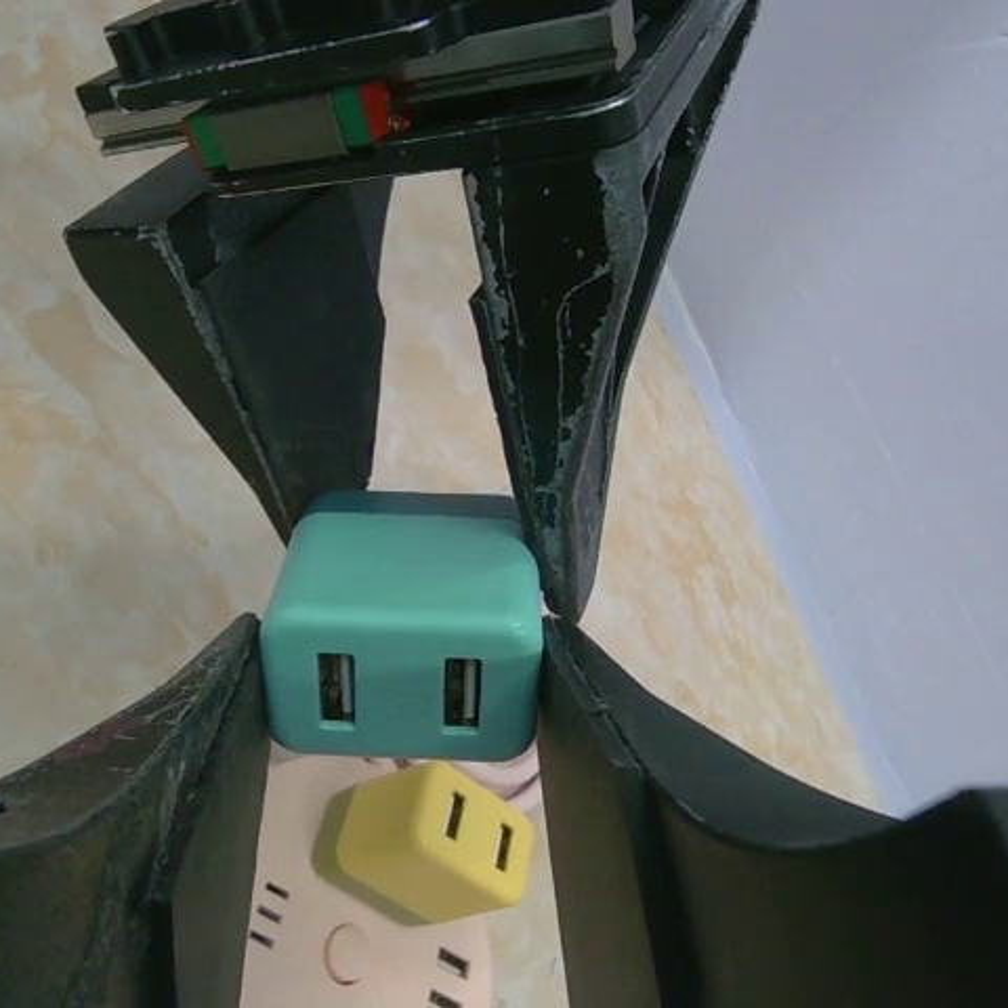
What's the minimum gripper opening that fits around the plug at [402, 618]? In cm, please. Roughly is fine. 4
